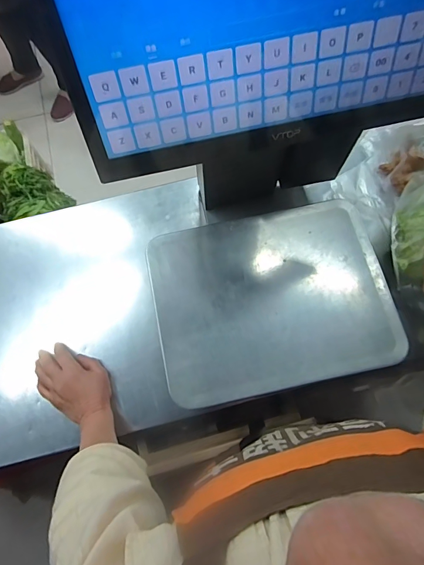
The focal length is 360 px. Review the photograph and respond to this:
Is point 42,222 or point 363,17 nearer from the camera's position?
point 363,17

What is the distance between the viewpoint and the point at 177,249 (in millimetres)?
621

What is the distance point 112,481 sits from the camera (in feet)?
1.399

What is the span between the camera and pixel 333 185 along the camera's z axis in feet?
2.389

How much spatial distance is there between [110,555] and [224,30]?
434mm

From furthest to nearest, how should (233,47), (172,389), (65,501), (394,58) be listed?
(172,389) → (65,501) → (394,58) → (233,47)

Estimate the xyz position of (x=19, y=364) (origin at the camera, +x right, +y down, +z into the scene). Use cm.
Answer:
(-35.2, 15.0, 65.6)

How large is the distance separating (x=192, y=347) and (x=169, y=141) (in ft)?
1.121

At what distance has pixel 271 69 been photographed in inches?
12.05

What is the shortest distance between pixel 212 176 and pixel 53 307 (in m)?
0.398

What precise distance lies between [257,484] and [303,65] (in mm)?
371

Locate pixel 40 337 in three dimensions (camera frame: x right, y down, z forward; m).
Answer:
(-0.324, 0.104, 0.674)

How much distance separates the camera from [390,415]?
1.139 meters

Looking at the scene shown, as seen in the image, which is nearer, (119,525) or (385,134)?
(119,525)

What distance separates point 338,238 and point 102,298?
457mm

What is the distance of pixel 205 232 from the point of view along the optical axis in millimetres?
636

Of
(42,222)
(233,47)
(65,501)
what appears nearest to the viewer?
(233,47)

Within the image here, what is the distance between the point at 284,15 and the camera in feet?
0.918

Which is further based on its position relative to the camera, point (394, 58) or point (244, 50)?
point (394, 58)

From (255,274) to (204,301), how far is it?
98 mm

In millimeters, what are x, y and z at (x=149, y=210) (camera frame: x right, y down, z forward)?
(-133, -151, 754)

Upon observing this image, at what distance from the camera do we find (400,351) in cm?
56.5

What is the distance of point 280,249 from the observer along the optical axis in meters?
0.626
